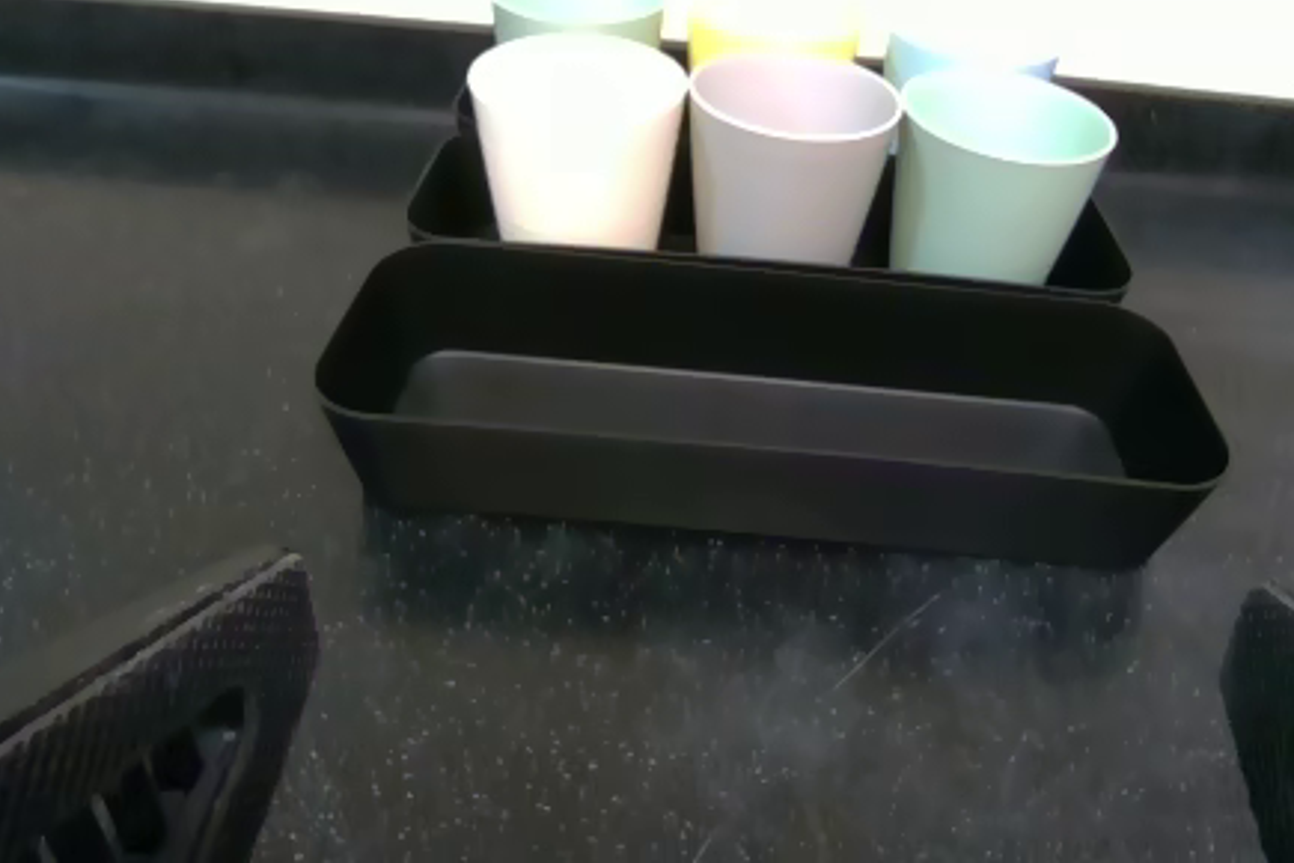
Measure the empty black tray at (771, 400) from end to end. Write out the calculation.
Real size ≈ 28.5 cm
Opposite edges: (320, 366), (1224, 440)
Size in the image = sqrt((1224 - 320)^2 + (440 - 366)^2) = 907 px
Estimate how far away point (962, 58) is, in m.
0.424
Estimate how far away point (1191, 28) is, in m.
0.574
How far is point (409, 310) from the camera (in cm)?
35.3
